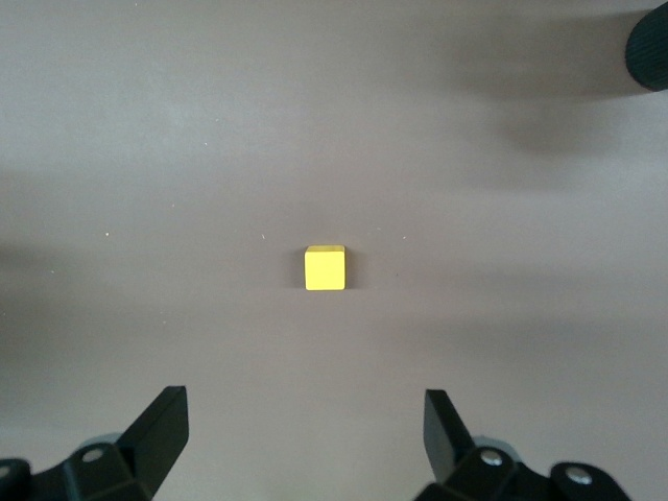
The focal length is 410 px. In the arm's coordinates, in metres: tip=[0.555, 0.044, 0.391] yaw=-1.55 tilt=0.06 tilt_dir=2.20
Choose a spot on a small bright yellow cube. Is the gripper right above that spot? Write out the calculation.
Small bright yellow cube: at (324, 260)
Going straight down, the gripper lands at: (339, 257)
Offset right in the image ~ -0.020 m
Offset up in the image ~ -0.004 m
Image right, in the arm's axes = (cos(yaw), sin(yaw)) = (cos(-1.55), sin(-1.55)) = (0.021, -1.000)
Image up, in the arm's axes = (-sin(yaw), cos(yaw)) = (1.000, 0.021)
Move = offset right * image right + offset up * image up = -0.020 * (0.021, -1.000) + (-0.004) * (1.000, 0.021) = (-0.004, 0.020) m
Goal = tip + move = (0.555, 0.044) + (-0.004, 0.020) = (0.551, 0.064) m
Distance to move = sqrt((-0.004)**2 + 0.020**2) = 0.02040 m
Lined up (within 0.02 m)? 0.02040 >= 0.02, so no
